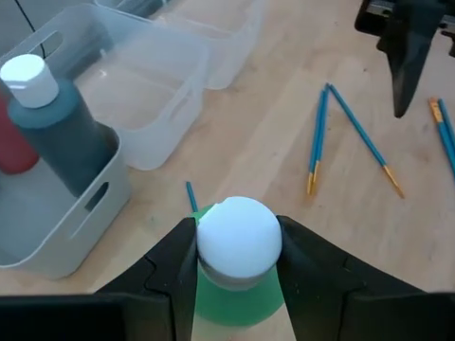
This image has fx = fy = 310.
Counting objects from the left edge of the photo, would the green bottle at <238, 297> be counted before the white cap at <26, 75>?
no

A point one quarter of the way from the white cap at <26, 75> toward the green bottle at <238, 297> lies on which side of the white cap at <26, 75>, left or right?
right

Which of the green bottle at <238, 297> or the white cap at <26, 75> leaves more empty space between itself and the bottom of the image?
the white cap

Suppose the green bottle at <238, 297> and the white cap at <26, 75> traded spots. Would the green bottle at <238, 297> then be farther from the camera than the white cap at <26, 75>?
yes

